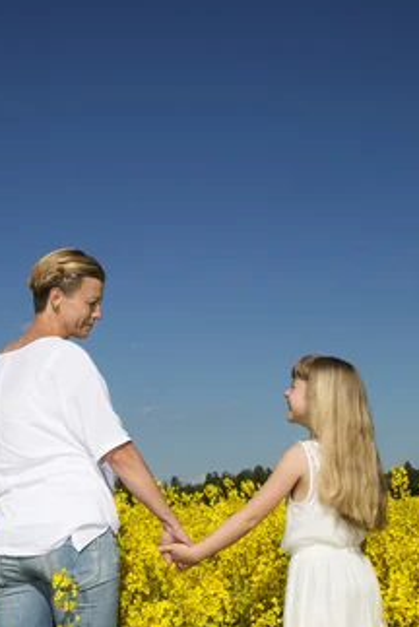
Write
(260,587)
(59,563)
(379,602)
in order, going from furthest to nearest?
(260,587), (379,602), (59,563)

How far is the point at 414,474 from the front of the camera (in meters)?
18.9

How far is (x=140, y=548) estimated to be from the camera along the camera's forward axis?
6.69 m

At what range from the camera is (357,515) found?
4.56m

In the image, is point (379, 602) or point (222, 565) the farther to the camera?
point (222, 565)

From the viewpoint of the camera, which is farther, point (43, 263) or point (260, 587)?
point (260, 587)

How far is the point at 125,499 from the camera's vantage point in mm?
10735

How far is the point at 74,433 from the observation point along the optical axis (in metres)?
4.13

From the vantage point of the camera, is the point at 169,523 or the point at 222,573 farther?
the point at 222,573

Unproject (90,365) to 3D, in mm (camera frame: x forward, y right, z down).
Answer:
(4148, -495, 218)

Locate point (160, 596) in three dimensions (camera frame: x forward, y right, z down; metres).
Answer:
(6.82, -0.34, 1.89)

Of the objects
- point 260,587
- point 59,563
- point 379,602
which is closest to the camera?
point 59,563

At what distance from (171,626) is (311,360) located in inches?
68.5

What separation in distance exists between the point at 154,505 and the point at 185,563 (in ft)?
2.40

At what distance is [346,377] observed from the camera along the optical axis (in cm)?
466

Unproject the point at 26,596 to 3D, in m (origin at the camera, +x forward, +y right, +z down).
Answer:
(4.14, -0.75, 1.16)

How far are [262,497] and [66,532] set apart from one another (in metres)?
1.02

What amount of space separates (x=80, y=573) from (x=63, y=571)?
0.08 m

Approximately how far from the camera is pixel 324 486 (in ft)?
15.0

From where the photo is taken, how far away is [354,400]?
4.64 m

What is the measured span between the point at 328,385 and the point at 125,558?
2528mm

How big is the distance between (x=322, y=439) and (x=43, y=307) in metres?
1.39

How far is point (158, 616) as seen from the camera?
16.8ft
